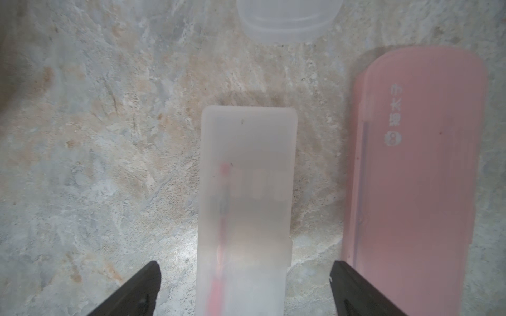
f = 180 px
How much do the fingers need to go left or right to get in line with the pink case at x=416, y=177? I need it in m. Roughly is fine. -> Looks like 0.12 meters right.
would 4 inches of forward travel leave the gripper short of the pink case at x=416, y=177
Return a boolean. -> False
